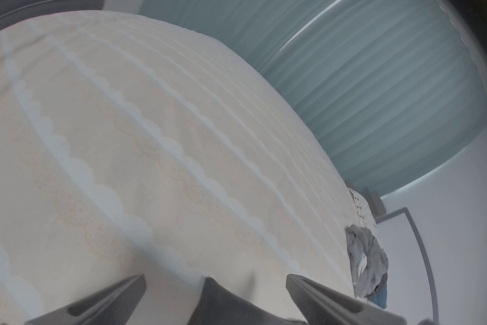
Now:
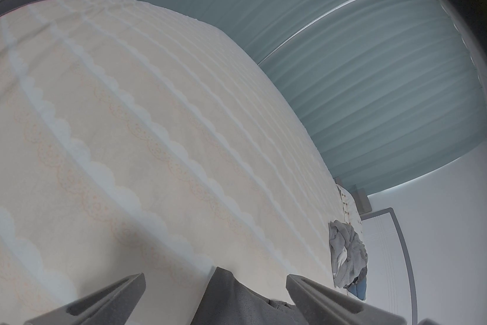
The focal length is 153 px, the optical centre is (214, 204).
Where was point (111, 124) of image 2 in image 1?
[96, 121]
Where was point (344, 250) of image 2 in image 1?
[363, 256]
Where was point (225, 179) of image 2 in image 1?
[228, 179]
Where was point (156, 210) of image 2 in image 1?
[141, 213]
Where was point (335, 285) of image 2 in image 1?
[355, 294]
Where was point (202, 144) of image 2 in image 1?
[200, 141]
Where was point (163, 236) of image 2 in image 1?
[149, 245]
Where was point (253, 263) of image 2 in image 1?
[265, 277]
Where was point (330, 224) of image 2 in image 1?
[346, 229]
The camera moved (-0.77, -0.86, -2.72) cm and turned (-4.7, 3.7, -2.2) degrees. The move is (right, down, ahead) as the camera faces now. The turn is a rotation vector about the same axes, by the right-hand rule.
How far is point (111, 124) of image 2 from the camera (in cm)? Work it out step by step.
Same point in image 1: (96, 121)
Lens distortion: too large to triangulate
Depth ≈ 11.3 cm
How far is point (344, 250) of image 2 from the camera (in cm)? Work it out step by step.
Same point in image 1: (363, 256)
Lens distortion: too large to triangulate
Depth ≈ 41.3 cm
